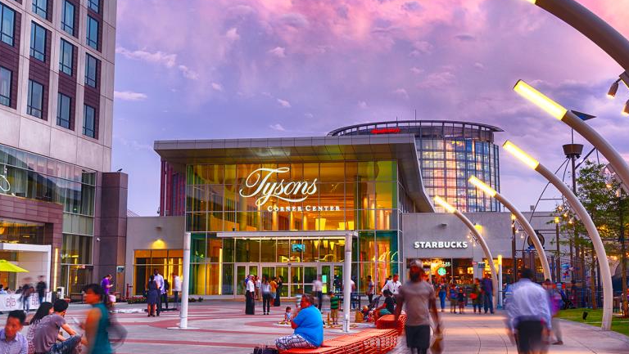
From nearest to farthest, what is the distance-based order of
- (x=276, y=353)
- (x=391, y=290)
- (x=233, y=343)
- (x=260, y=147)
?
(x=276, y=353) → (x=233, y=343) → (x=391, y=290) → (x=260, y=147)

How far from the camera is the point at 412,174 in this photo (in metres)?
60.4

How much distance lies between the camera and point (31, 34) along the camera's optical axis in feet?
151

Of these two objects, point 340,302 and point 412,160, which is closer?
point 340,302

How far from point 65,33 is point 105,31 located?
5.24 metres

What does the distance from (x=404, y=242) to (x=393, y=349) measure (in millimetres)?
38325

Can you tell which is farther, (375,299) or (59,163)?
(59,163)

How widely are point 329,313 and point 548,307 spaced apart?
15916mm

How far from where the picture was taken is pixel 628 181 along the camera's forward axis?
15.3 meters

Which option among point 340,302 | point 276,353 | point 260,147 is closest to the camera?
point 276,353

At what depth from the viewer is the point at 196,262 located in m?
55.0

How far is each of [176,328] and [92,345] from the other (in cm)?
1636

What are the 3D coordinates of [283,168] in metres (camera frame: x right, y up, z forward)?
(-2.22, 0.59, 55.16)

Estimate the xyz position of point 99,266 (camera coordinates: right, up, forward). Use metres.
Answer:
(-15.13, -6.28, 53.86)

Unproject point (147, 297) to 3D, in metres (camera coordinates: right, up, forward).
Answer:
(-7.02, -5.08, 32.25)

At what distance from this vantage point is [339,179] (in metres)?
54.7

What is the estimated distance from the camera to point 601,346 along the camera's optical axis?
1788 cm

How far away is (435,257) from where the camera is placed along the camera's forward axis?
56.6 metres

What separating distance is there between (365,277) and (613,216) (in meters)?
21.9

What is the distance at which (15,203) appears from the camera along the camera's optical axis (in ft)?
141

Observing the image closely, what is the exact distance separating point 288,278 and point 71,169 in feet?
53.7

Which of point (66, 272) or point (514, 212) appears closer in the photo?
point (514, 212)

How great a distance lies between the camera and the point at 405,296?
429 inches
